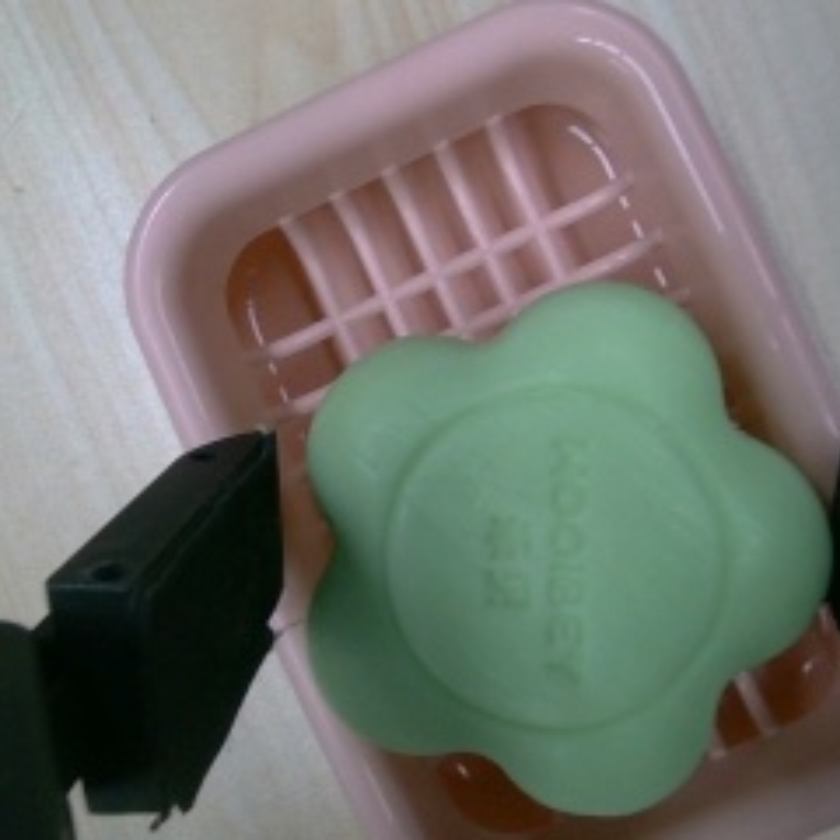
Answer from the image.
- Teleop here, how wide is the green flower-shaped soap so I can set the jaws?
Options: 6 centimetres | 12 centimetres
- 6 centimetres
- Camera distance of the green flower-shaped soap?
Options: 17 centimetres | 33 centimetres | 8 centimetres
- 8 centimetres
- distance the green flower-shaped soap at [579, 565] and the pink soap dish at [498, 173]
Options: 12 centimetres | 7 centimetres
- 7 centimetres
